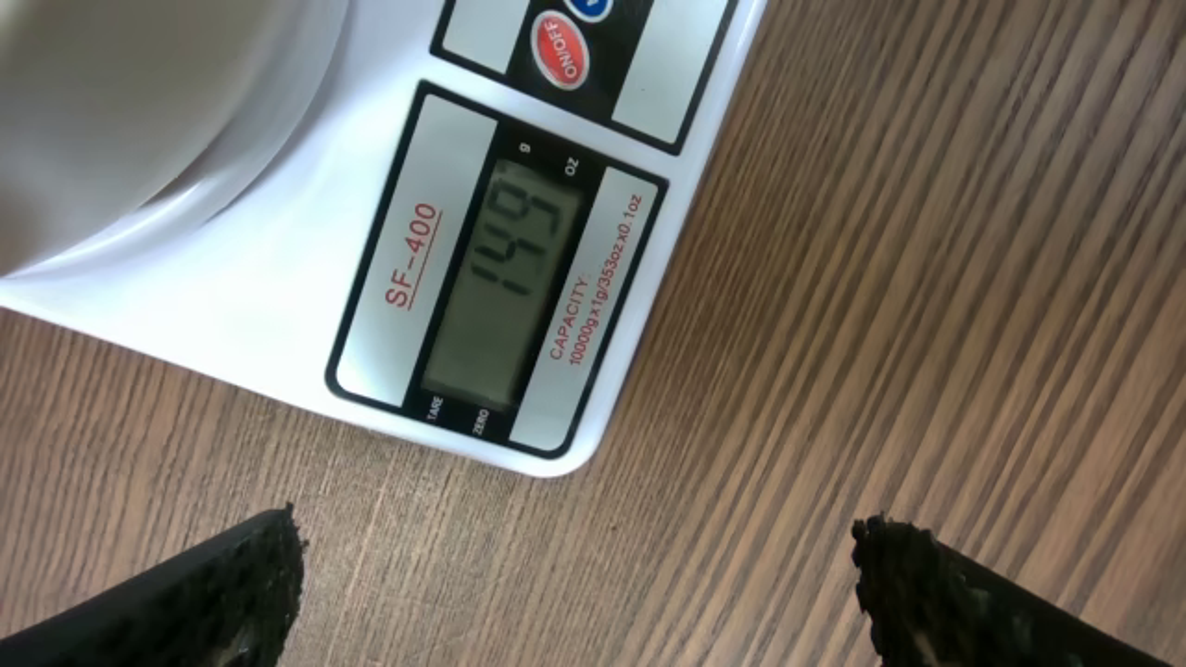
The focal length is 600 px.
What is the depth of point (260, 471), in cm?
15.2
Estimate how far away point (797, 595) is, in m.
0.16
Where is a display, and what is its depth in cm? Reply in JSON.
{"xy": [525, 221], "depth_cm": 12.8}
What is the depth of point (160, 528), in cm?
15.3
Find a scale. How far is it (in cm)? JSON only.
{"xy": [414, 288], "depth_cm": 12.7}
